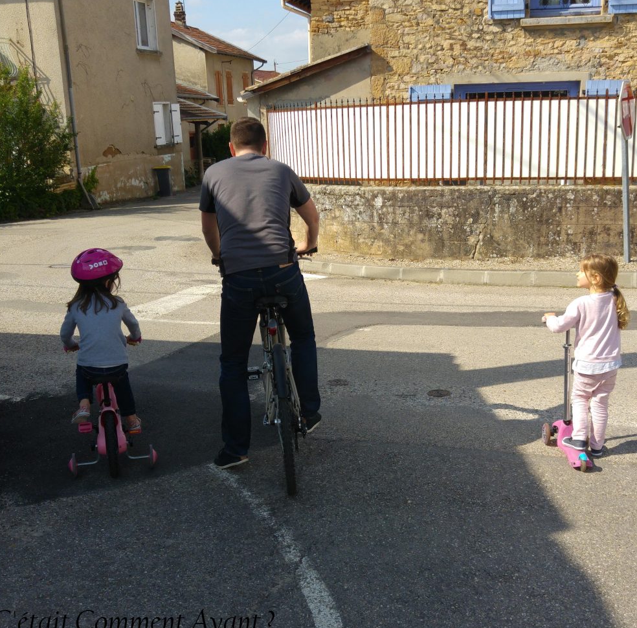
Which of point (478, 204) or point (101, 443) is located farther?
point (478, 204)

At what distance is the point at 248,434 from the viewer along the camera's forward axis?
4416 mm

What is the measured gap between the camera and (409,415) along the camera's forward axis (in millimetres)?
5271

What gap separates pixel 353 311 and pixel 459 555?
5551 millimetres

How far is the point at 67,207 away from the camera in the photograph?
2213 centimetres

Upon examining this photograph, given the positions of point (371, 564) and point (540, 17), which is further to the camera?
point (540, 17)

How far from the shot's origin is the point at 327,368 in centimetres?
651

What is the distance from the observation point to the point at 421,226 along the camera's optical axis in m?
11.6

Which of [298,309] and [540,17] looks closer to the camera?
[298,309]

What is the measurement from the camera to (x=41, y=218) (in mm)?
20523

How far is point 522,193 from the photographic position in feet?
36.5

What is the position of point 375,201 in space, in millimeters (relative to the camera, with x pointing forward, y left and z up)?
(11911, -906, 1786)

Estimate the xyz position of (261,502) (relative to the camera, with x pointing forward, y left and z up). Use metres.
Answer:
(4.01, 0.30, -1.01)

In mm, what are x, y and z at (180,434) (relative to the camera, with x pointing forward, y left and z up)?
(5051, 923, -810)

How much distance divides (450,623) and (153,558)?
1.40 metres

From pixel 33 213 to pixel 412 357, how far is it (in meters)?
16.8

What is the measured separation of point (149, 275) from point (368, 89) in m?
7.56

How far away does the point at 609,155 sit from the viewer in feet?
36.6

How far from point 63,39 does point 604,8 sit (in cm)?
1507

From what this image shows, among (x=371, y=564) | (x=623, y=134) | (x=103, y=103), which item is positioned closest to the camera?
(x=371, y=564)

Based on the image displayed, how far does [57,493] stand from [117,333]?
38.5 inches

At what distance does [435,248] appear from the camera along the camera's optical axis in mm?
11601

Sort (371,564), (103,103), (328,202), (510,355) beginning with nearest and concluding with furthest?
(371,564) → (510,355) → (328,202) → (103,103)
